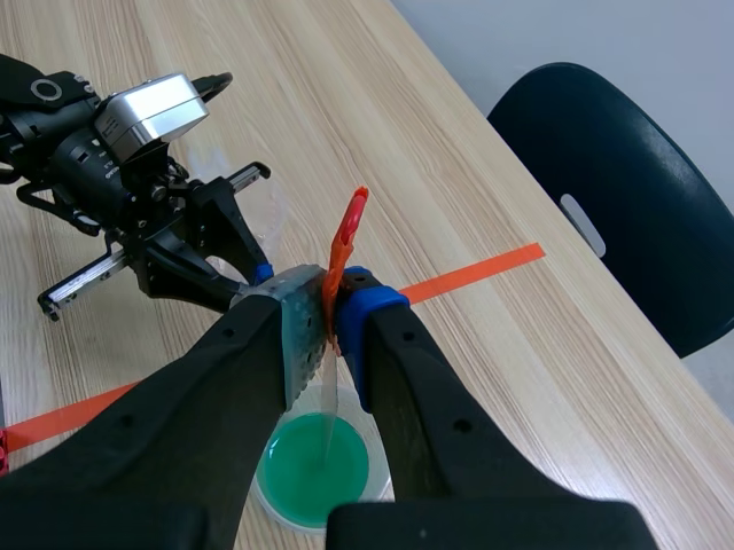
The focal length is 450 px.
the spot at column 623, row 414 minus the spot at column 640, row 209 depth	-11.9 cm.
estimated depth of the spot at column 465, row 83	95.4 cm.
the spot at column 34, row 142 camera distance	23.2 cm.
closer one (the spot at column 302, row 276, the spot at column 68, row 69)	The spot at column 302, row 276.
